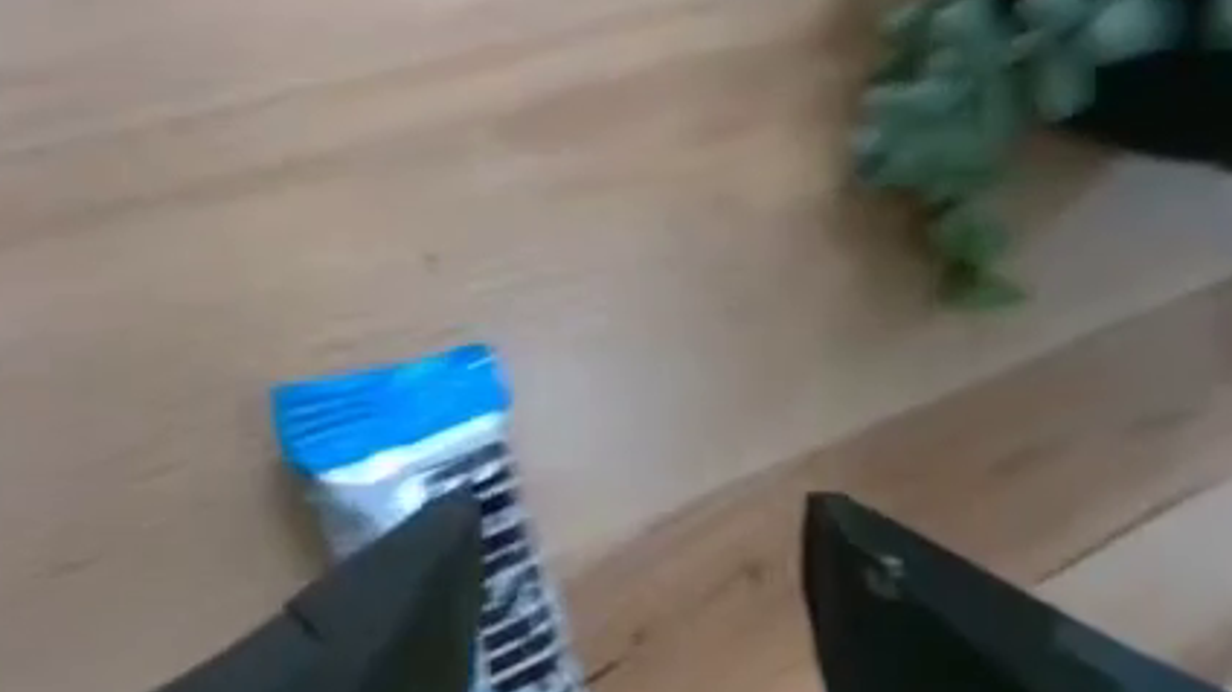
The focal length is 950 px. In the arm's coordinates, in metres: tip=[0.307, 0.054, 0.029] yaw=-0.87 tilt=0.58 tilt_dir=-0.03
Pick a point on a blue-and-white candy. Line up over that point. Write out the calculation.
Blue-and-white candy: pixel (393, 423)
Going straight down, the gripper lands at: (526, 517)
Error right in the picture ≈ -0.023 m
Error up in the picture ≈ 0.014 m
Picture right, in the arm's axes = (cos(yaw), sin(yaw)) = (cos(-0.87), sin(-0.87)) = (0.645, -0.764)
Picture up, in the arm's axes = (-sin(yaw), cos(yaw)) = (0.764, 0.645)
Move = error right × picture right + error up × picture up = -0.023 × (0.645, -0.764) + 0.014 × (0.764, 0.645) = (-0.004, 0.027) m
Goal = tip + move = (0.307, 0.054) + (-0.004, 0.027) = (0.303, 0.081) m
Length of the move = √((-0.004)² + 0.027²) = 0.027 m
Lined up before moving (within 0.02 m)? 0.027 ≥ 0.02, so no
